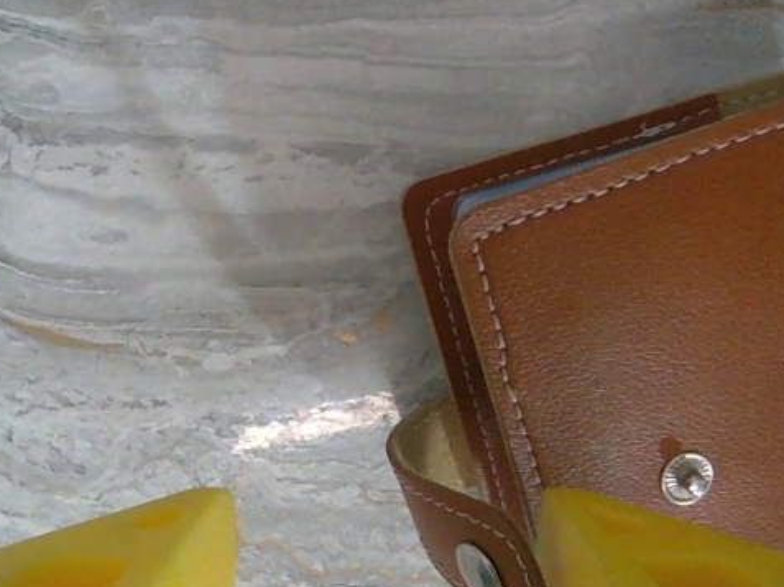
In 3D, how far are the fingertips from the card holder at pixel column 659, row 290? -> I estimate 5.1cm.
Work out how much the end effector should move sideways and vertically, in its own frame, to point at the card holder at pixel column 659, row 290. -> The gripper should go 3.8cm to the right and 3.1cm up.
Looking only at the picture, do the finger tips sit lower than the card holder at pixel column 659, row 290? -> Yes.
